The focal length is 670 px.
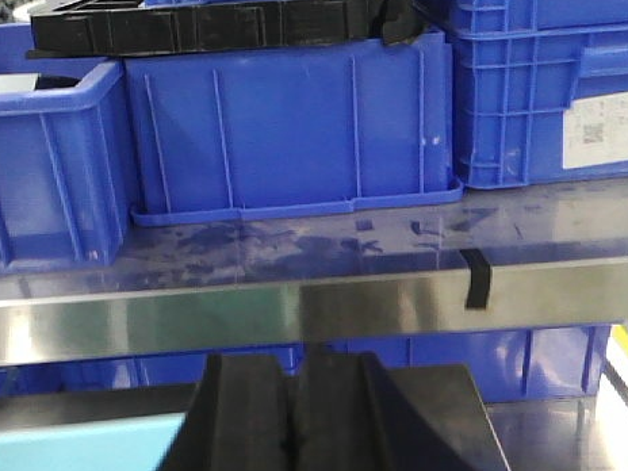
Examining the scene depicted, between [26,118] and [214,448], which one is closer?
[214,448]

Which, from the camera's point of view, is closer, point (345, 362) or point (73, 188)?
point (345, 362)

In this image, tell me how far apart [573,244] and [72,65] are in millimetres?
506

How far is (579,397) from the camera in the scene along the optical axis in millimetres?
1201

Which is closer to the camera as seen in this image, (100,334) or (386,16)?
(100,334)

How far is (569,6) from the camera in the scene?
0.646 m

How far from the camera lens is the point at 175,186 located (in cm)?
69.5

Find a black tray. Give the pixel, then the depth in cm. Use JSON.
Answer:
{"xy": [222, 22], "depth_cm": 62.9}

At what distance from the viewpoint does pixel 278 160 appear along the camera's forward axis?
692mm

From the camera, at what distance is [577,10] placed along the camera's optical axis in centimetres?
64.8

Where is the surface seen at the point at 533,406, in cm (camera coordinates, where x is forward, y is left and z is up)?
(119.3, -38.0, -29.6)

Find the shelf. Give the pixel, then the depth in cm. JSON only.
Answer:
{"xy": [195, 313], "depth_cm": 55.5}

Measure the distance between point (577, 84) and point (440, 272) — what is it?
275mm

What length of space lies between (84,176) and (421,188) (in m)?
0.339

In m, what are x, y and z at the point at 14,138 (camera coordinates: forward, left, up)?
(0.556, 0.252, 0.081)

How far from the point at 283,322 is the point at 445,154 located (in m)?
0.267

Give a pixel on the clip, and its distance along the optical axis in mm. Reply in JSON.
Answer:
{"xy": [398, 19], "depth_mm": 641}

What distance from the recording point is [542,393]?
119.0cm

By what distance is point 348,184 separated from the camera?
0.706m

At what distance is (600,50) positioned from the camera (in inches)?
26.04
